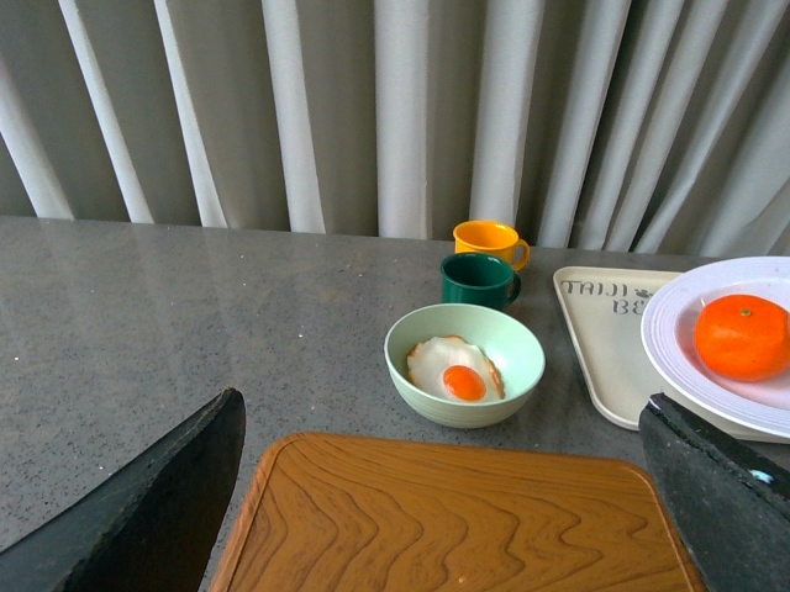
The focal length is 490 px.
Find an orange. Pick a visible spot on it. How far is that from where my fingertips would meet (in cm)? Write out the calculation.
Where the fingertips would meet: at (437, 407), depth ≈ 10.2 cm
Orange: at (742, 332), depth ≈ 41.4 cm
Forward = object depth - fingertip depth = 41.4 - 10.2 = 31.2 cm
Right of the fingertips ≈ 28.7 cm
Down from the fingertips ≈ 0.3 cm
Total distance = √(forward² + right² + down²) = √(31.2² + 28.7² + 0.3²) = 42.4 cm
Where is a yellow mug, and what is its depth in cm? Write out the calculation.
Location: (491, 237)
Edge pixels: (455, 230), (530, 253)
Apparent size = √((530 - 455)² + (253 - 230)²) = 78 px
True size ≈ 9.7 cm
Depth = focal length · true size / apparent size = 490 · 9.7 / 78 = 60.9 cm
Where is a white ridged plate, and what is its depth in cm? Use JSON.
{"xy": [758, 406], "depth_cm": 39.0}
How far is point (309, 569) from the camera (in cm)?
29.3
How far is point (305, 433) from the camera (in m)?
0.386
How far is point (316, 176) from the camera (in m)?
0.660
